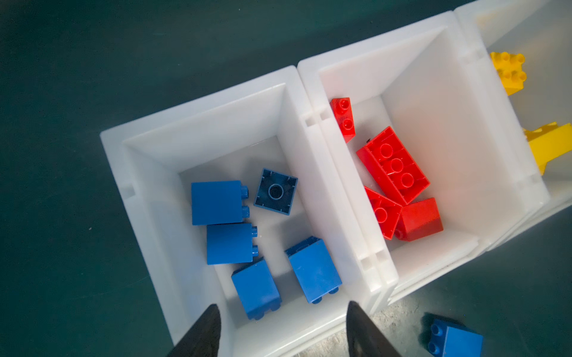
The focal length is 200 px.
### Determine whether the blue lego near (277, 187) is wider than 1cm. Answer yes or no.
yes

### How wide is the small blue brick near (217, 197), so I know how far to open the claw in centimetres? Roughly is fine.
Around 4cm across.

